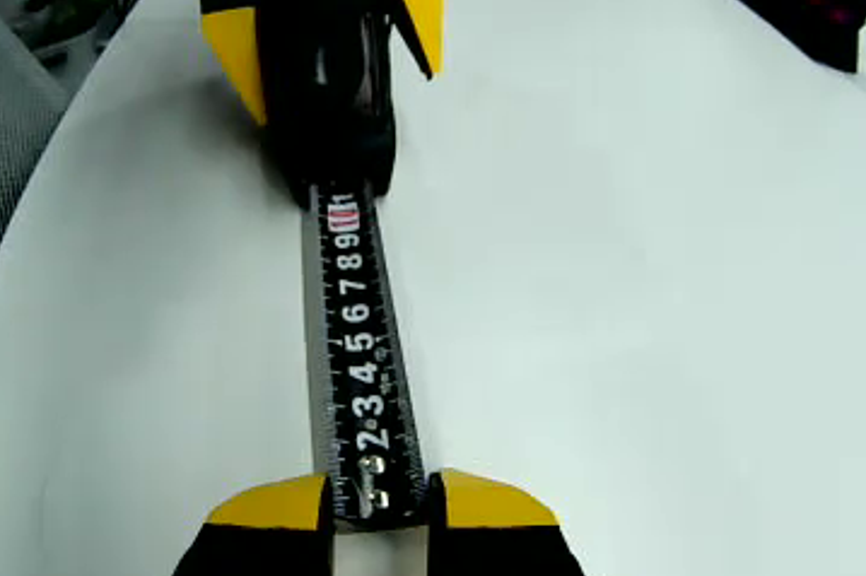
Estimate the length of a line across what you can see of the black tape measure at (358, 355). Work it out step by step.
Physical span ~ 2.5 cm
Edges: (311, 365), (399, 348)
Span in the image = sqrt((399 - 311)**2 + (365 - 348)**2) = 90 px
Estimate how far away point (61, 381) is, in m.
0.144
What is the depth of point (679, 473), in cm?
12.1
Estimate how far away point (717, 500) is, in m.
0.112
